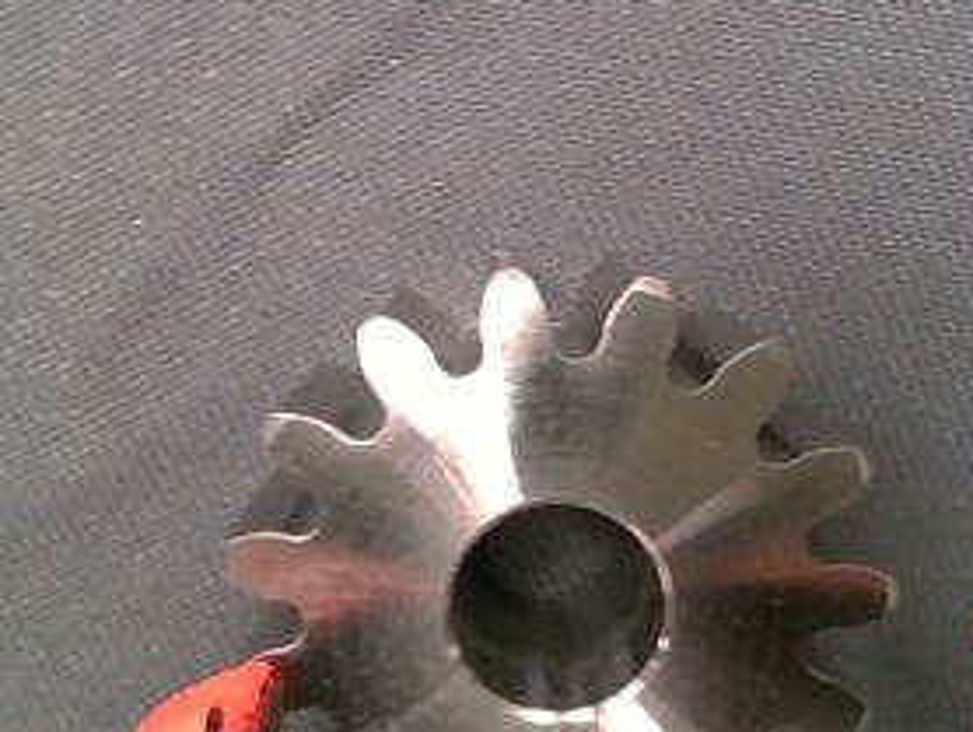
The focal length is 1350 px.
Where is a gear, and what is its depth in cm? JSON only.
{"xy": [554, 583], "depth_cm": 11.2}
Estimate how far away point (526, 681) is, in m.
0.105
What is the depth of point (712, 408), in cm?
9.9
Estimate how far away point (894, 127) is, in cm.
12.2
